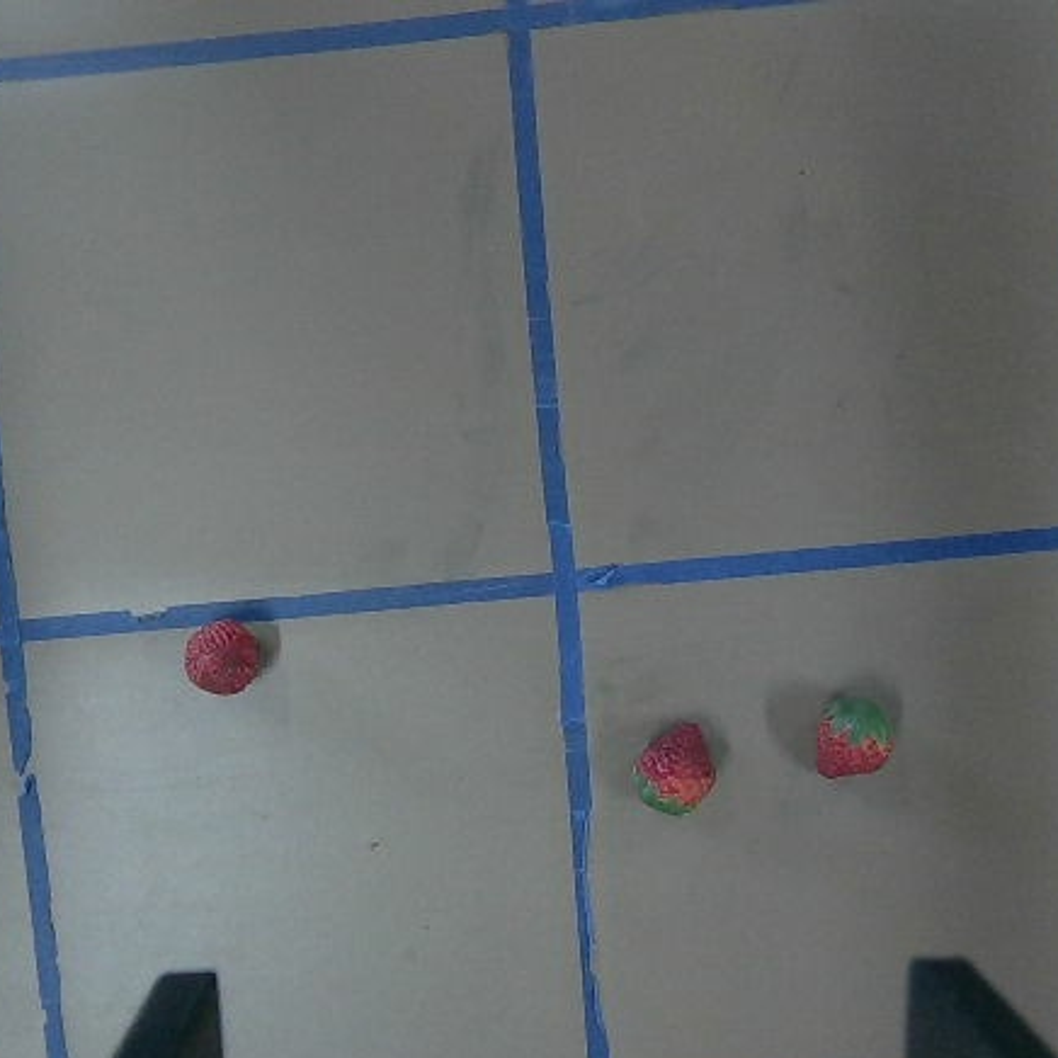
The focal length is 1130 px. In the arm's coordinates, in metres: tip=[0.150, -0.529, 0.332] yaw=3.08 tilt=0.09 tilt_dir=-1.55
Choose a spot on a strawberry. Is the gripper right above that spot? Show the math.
Strawberry: at (852, 729)
Going straight down, the gripper lands at: (515, 709)
Gap right in the picture ≈ 0.139 m
Gap up in the picture ≈ -0.008 m
Picture right, in the arm's axes = (cos(yaw), sin(yaw)) = (cos(3.08), sin(3.08)) = (-0.998, 0.062)
Picture up, in the arm's axes = (-sin(yaw), cos(yaw)) = (-0.062, -0.998)
Move = gap right * picture right + gap up * picture up = 0.139 * (-0.998, 0.062) + (-0.008) * (-0.062, -0.998) = (-0.138, 0.017) m
Goal = tip + move = (0.150, -0.529) + (-0.138, 0.017) = (0.012, -0.512) m
Distance to move = sqrt((-0.138)^2 + 0.017^2) = 0.139 m
Lined up (within 0.02 m)? 0.139 >= 0.02, so no
